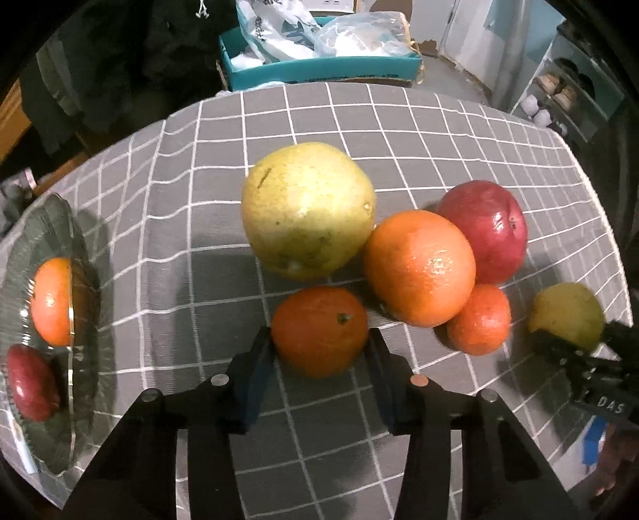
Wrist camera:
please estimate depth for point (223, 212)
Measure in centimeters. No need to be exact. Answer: about 14 centimeters
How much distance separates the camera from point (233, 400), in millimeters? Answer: about 68 millimeters
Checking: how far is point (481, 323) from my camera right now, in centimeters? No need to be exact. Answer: about 11 centimeters
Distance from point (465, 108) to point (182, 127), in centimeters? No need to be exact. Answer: about 30 centimeters
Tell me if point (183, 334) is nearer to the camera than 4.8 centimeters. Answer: nope
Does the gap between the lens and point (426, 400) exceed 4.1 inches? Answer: nope
